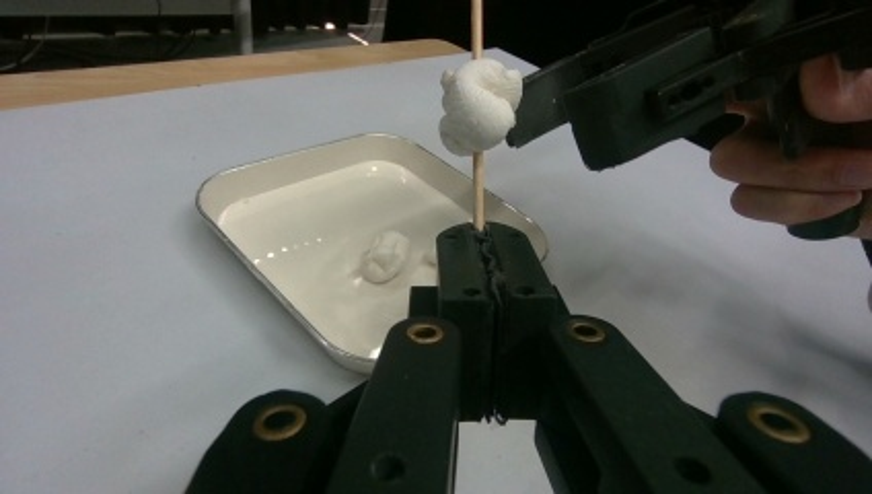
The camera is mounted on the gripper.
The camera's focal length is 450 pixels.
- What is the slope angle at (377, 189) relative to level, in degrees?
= 1
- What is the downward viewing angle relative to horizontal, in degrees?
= 39
